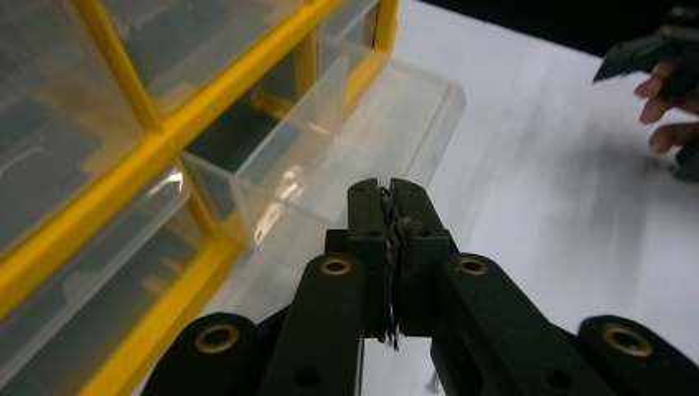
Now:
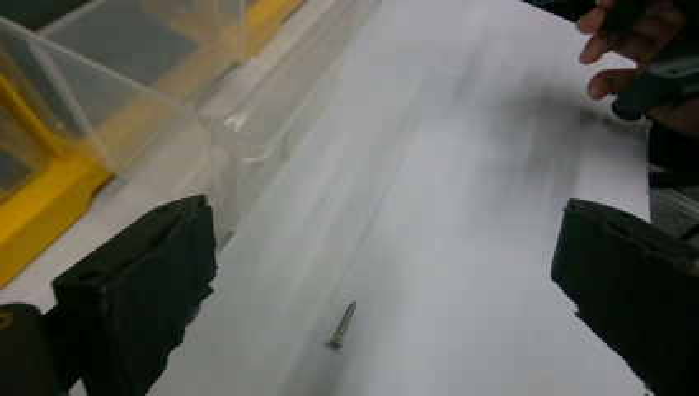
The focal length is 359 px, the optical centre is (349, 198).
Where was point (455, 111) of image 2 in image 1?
[520, 168]
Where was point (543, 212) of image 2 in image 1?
[611, 263]
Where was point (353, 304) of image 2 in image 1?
hidden
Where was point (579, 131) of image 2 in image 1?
[643, 180]
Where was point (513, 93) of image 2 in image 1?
[574, 145]
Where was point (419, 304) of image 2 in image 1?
hidden
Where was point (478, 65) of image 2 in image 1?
[538, 120]
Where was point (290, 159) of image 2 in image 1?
hidden
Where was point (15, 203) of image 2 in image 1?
[189, 276]
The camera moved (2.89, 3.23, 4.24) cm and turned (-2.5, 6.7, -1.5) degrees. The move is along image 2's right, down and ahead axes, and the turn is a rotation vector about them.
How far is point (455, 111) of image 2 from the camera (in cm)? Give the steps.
In image 1: (520, 168)
Lens distortion: small
Without the rotation = (520, 168) rotated by (2.5, -6.7, 1.5) degrees = (472, 158)
Shift in y = 158 - 111 = 47 px
Pixels from centre = 158 - 198 = -40 px
Depth = (focal length * move down - pixels from centre * move ahead) / shift = (359 * 3.23 - (-40) * 4.24) / 47 = (1159.57 - (-169.6)) / 47 = 1329.17 / 47 = 28.3 cm
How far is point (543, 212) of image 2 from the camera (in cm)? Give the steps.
In image 1: (611, 263)
Lens distortion: small
Without the rotation = (611, 263) rotated by (2.5, -6.7, 1.5) degrees = (549, 249)
Shift in y = 249 - 212 = 37 px
Pixels from centre = 249 - 198 = 51 px
Depth = (focal length * move down - pixels from centre * move ahead) / shift = (359 * 3.23 - 51 * 4.24) / 37 = (1159.57 - 216.24) / 37 = 943.33 / 37 = 25.5 cm
